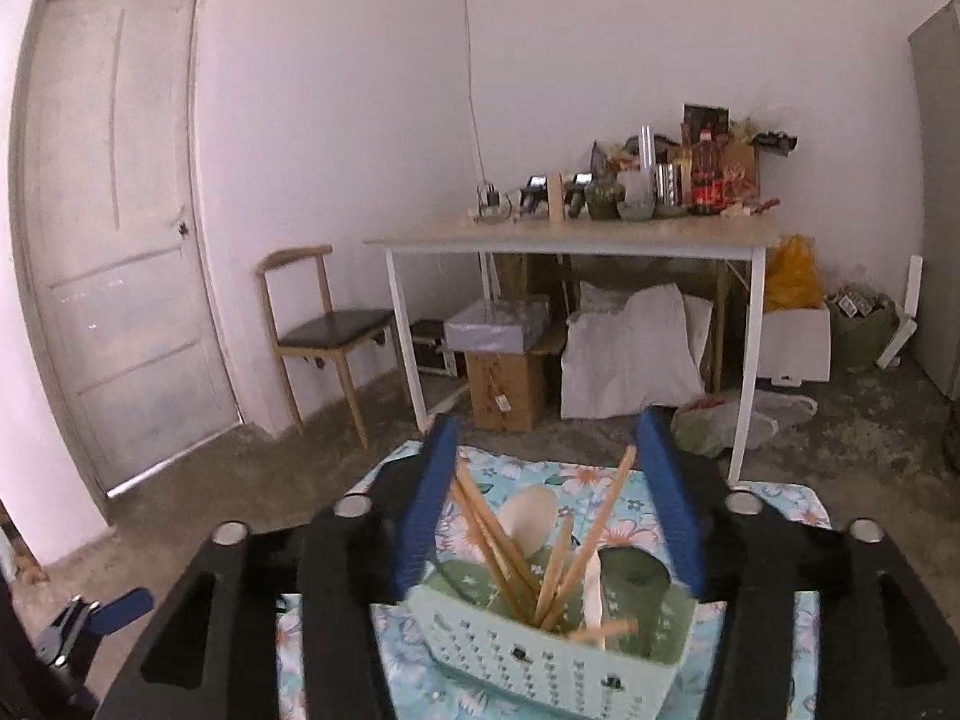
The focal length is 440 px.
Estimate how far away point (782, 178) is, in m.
1.809
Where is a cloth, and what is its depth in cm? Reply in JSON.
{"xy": [626, 362], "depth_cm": 155.9}
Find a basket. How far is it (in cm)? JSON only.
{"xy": [610, 687], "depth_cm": 18.5}
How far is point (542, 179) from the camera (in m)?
1.641
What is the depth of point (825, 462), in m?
1.135
